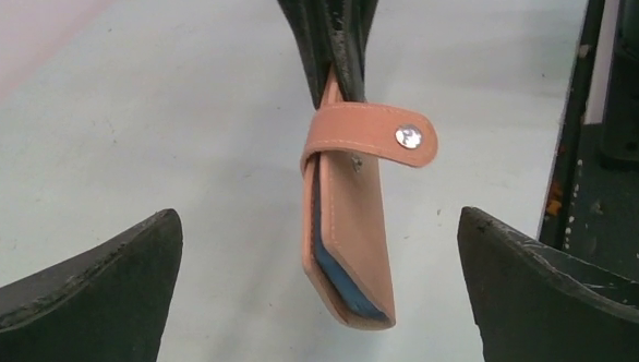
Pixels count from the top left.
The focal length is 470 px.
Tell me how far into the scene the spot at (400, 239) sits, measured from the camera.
280 mm

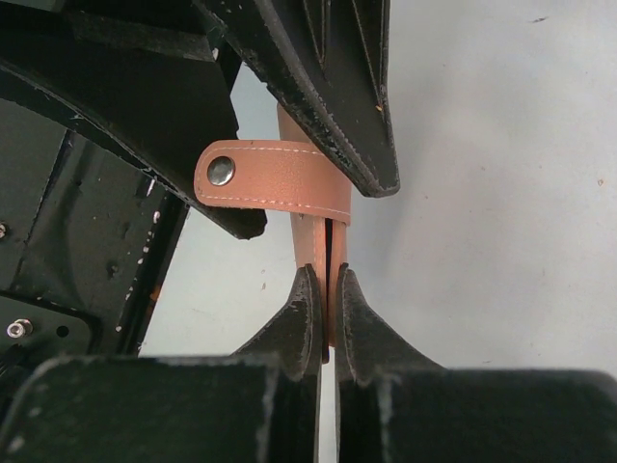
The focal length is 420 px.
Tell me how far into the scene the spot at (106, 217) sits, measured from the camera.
239 mm

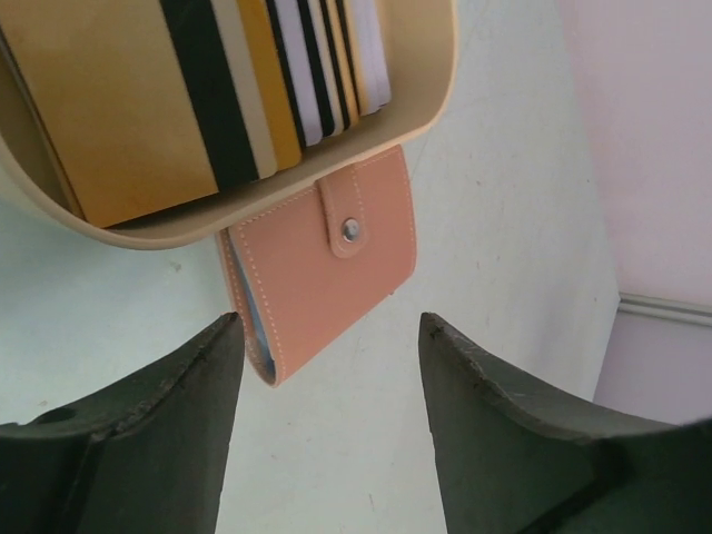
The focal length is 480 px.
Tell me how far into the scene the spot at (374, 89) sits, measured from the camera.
202 mm

